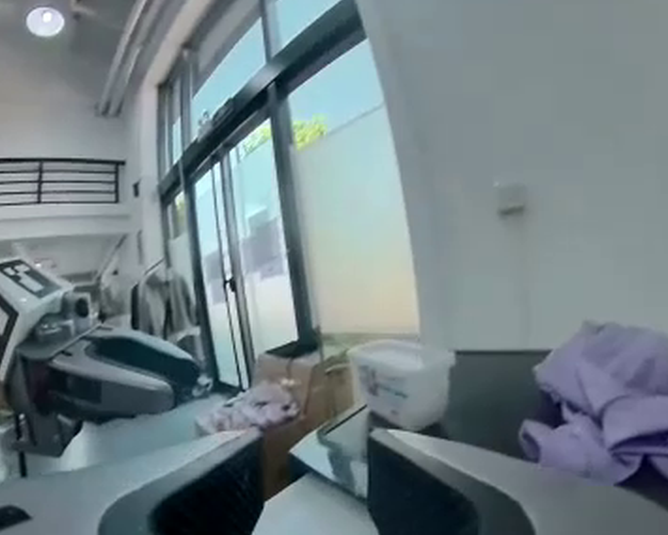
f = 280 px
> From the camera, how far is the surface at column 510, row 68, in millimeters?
801 mm
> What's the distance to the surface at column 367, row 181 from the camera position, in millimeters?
1610 mm
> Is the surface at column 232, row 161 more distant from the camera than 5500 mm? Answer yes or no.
no
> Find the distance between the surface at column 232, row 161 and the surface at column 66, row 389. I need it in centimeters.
282 cm
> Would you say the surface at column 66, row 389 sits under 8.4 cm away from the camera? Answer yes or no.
no
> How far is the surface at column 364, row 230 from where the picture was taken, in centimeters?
165 cm
